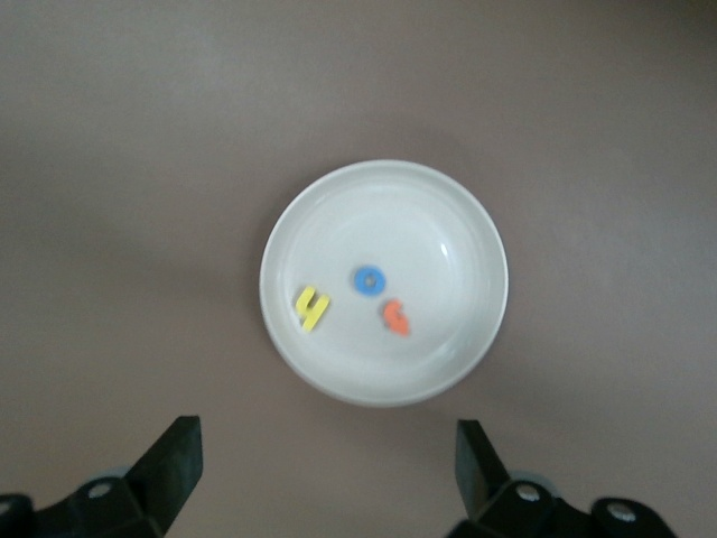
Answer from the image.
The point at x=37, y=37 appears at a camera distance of 33.6 cm.
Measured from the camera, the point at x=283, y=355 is 35.9 cm away.
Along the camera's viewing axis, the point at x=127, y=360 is 38.0 cm out.
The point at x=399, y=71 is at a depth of 34.4 cm.
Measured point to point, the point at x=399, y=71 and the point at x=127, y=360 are 33.8 cm apart.
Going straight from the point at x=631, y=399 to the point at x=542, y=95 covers 27.9 cm.
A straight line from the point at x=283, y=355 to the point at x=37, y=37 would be 31.6 cm long.
